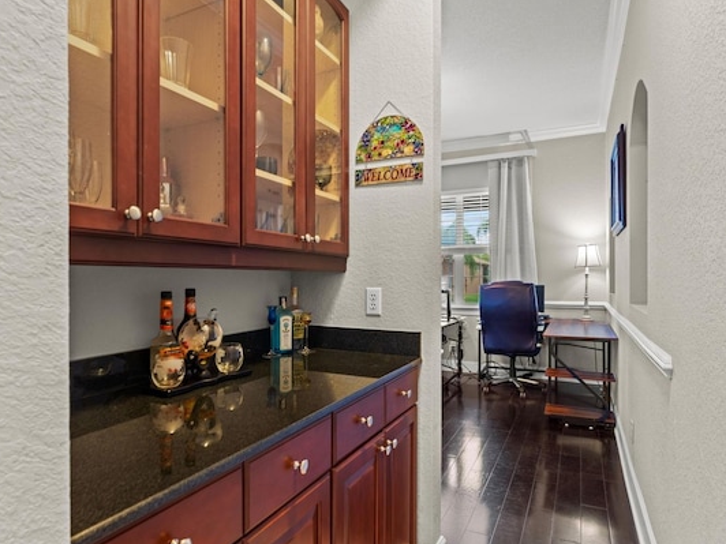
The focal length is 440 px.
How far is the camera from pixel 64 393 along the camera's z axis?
1.58 ft

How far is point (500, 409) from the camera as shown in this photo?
3973 mm

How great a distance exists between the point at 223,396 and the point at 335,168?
1009 millimetres

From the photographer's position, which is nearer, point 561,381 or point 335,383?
point 335,383

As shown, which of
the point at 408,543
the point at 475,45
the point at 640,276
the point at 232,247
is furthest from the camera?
the point at 475,45

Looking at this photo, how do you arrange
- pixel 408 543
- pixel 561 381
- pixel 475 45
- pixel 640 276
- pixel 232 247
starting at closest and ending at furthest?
pixel 232 247 < pixel 408 543 < pixel 640 276 < pixel 475 45 < pixel 561 381

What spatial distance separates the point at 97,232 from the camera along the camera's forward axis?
941mm

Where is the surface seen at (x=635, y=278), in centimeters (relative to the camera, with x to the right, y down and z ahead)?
(156, 4, 251)

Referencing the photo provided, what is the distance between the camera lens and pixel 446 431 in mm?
3412

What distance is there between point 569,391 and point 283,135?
4.16 meters

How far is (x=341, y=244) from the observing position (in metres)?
1.84

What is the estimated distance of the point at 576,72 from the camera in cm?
355

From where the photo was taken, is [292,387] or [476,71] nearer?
[292,387]

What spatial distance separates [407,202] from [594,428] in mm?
2785

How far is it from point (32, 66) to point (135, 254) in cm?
65

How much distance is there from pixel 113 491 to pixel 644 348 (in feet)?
6.58

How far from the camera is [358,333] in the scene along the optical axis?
1889mm

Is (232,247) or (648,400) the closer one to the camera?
(232,247)

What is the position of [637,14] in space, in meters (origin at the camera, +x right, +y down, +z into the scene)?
(1.36, -1.27, 2.18)

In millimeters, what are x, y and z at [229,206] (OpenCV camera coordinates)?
(-379, -187, 1265)

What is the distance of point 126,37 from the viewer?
100cm

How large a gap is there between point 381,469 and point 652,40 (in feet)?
6.44

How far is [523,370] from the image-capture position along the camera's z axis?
200 inches
